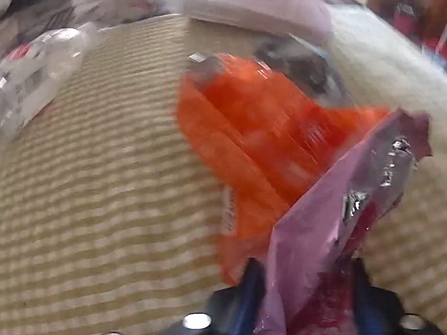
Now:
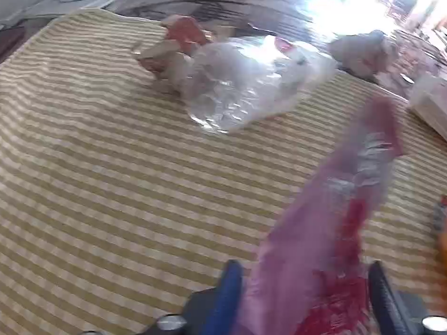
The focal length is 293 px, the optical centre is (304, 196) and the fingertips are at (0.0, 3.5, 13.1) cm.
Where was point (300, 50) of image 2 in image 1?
[36, 45]
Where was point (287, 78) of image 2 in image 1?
[20, 77]
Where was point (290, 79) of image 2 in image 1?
[25, 76]
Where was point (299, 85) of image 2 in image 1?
[41, 74]
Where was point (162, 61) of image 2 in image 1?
out of view
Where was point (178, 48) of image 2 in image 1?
out of view
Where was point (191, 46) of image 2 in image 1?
out of view
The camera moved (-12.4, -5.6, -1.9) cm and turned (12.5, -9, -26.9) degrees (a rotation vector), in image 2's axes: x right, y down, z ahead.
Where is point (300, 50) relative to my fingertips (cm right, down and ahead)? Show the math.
Same point in image 1: (36, 45)
Lens distortion: too large to triangulate
Depth by eye ≈ 22.6 cm
Right of the camera ≈ -0.4 cm
Down from the camera ≈ -12.4 cm
Offset = (right, down, depth) − fingertips = (-0.4, -12.4, 22.6) − (0.0, 3.5, 13.1) = (-0.4, -15.9, 9.5) cm
Would the fingertips close on that exact spot? no
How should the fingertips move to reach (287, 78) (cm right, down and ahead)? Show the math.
Same point in image 1: (20, 77)
Lens distortion: too large to triangulate
Depth by eye ≈ 20.5 cm
Right of the camera ≈ -1.3 cm
Down from the camera ≈ -8.8 cm
Offset = (right, down, depth) − fingertips = (-1.3, -8.8, 20.5) − (0.0, 3.5, 13.1) = (-1.3, -12.3, 7.4) cm
Would the fingertips close on that exact spot? no
